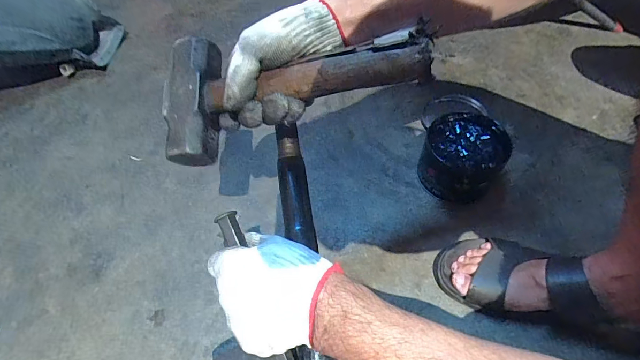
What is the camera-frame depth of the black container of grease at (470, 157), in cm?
58.0
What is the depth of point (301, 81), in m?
0.301
